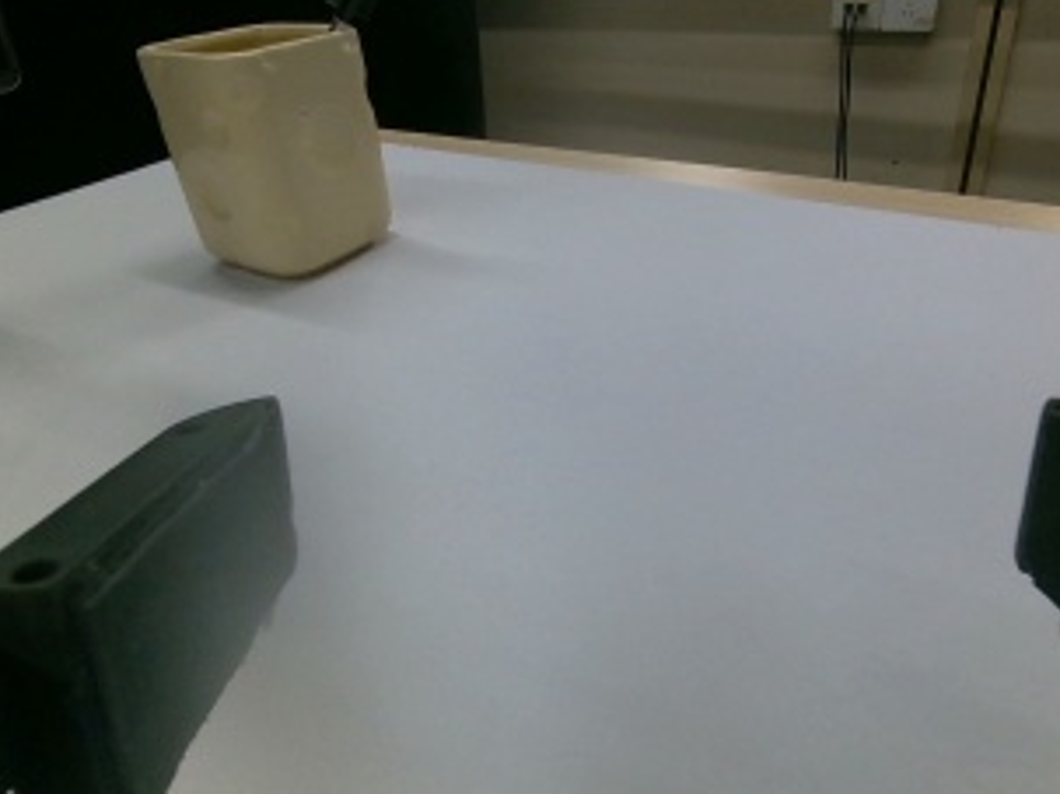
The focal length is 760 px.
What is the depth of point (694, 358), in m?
0.292
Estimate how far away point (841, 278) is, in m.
0.340
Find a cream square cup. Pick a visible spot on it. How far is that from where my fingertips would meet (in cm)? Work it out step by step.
Where the fingertips would meet: pixel (646, 417), depth ≈ 11.2 cm
Cream square cup: pixel (257, 85), depth ≈ 33.0 cm
Ahead = object depth - fingertip depth = 33.0 - 11.2 = 21.8 cm
Right of the fingertips ≈ -15.2 cm
Down from the fingertips ≈ -13.2 cm
Straight-line distance = √(ahead² + right² + down²) = √(21.8² + (-15.2)² + (-13.2)²) = 29.7 cm
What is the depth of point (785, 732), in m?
0.162
